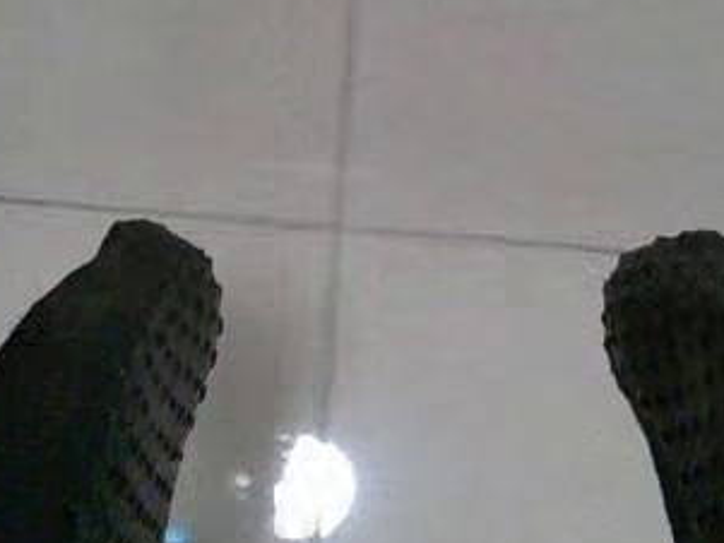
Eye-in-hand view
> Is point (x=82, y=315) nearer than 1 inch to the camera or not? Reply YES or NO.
NO
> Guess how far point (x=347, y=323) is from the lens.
The depth is 667 millimeters.
